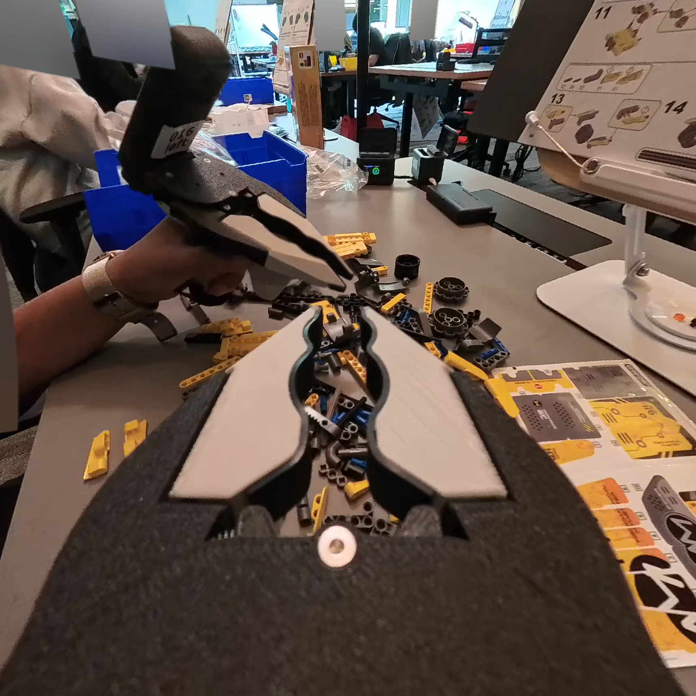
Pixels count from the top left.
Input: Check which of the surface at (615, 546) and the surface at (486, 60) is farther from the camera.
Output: the surface at (486, 60)
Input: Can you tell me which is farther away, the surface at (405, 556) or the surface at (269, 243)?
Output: the surface at (269, 243)
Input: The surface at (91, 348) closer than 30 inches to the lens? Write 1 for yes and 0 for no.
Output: 1
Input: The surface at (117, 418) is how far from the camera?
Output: 10.4 inches
